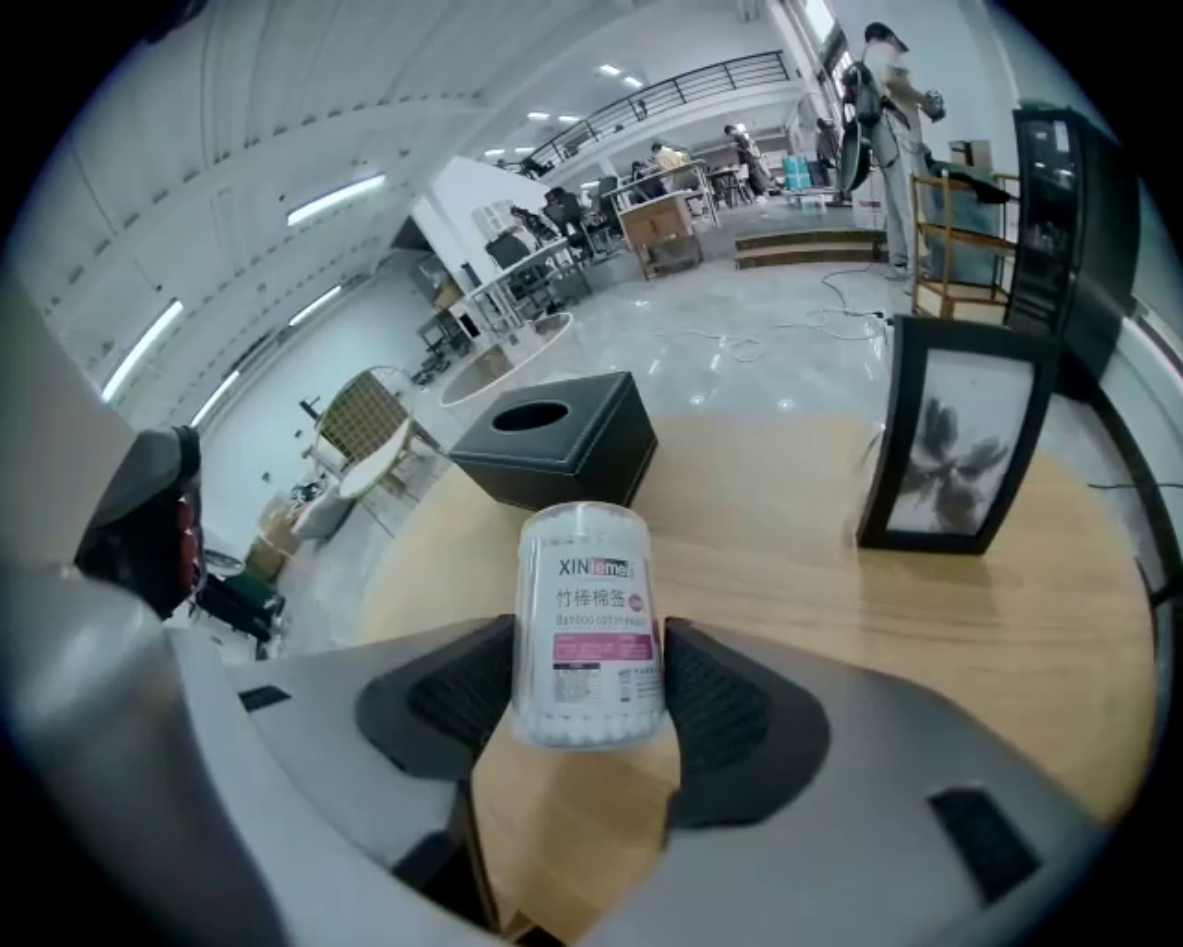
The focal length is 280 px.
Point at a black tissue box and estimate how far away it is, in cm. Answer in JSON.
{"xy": [561, 442], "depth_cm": 22.2}
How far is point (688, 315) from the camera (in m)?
1.637
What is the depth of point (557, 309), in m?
3.302
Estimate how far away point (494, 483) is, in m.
0.319
